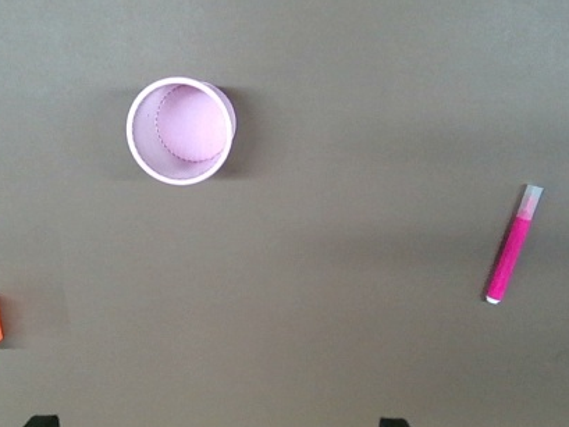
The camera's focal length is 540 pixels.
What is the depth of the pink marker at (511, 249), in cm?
57.1
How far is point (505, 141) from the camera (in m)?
0.546
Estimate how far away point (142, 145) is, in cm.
48.5
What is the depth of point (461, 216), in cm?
57.0
